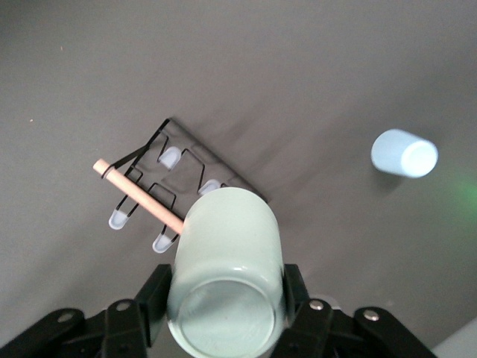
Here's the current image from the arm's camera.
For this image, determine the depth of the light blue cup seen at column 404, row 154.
about 431 mm
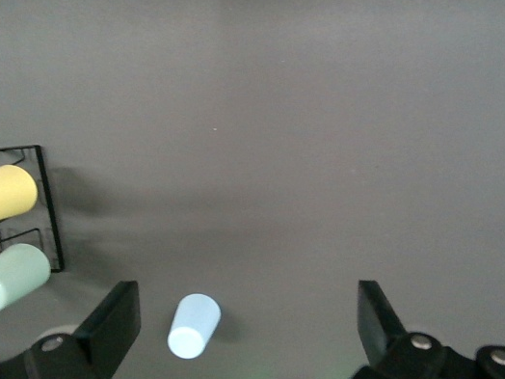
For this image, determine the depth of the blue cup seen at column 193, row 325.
about 582 mm
